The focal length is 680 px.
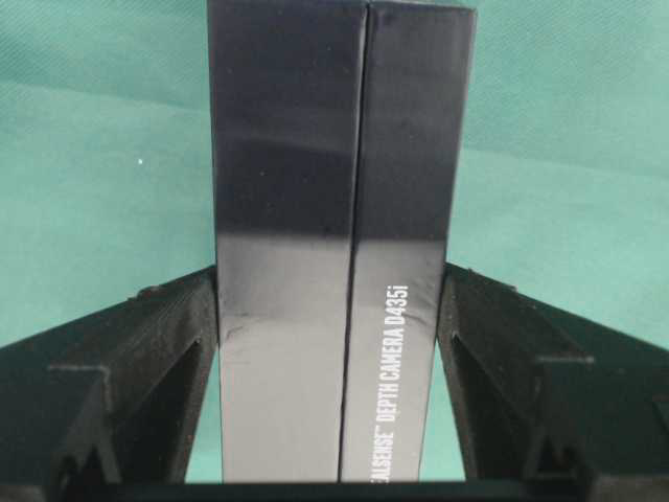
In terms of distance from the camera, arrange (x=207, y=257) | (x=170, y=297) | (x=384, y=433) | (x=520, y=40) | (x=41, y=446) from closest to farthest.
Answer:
(x=41, y=446) → (x=170, y=297) → (x=384, y=433) → (x=520, y=40) → (x=207, y=257)

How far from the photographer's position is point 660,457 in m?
0.078

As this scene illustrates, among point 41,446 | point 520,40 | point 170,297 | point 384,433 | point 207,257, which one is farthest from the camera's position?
point 207,257

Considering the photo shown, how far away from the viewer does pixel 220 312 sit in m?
0.146

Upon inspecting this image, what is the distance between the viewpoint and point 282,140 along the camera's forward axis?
0.131 metres

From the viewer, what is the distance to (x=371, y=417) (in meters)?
0.158

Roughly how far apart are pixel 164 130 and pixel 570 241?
0.165 metres

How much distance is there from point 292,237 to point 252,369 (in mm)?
33

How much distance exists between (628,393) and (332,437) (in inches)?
3.46

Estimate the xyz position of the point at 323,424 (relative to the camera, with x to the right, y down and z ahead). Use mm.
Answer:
(-2, 38, 158)

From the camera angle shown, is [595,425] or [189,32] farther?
[189,32]

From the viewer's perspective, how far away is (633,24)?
241mm

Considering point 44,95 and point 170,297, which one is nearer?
point 170,297

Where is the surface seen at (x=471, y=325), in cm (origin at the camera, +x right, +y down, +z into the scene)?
(2.7, 1.3, 13.0)

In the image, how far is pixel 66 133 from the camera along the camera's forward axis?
0.260m

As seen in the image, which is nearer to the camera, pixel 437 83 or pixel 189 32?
pixel 437 83

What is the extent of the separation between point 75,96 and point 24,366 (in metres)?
0.186

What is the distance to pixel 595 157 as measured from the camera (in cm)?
25.9

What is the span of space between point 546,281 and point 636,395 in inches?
8.02

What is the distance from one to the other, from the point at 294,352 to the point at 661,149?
0.182 meters

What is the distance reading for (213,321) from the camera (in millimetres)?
154

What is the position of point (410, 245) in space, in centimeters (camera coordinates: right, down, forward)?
(1.7, -0.3, 14.1)

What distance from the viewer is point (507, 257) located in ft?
0.908
